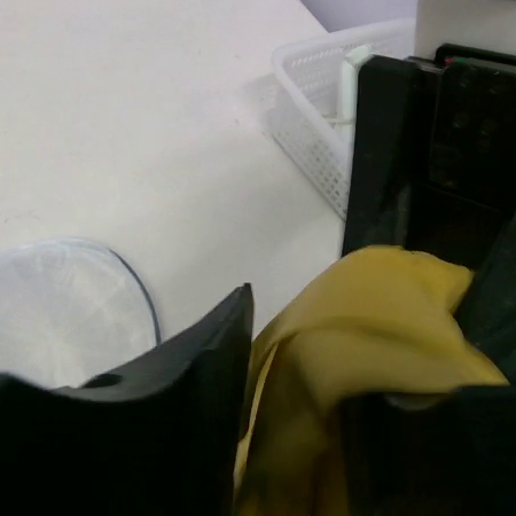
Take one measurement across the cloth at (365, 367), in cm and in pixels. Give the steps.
Actual span: about 9.3 cm
Edge pixels: (235, 478), (470, 280)
Span in pixels = sqrt((470 - 235)^2 + (478 - 280)^2) = 307 px
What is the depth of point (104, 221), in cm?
41.1
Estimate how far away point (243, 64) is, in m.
0.605
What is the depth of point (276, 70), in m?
0.466
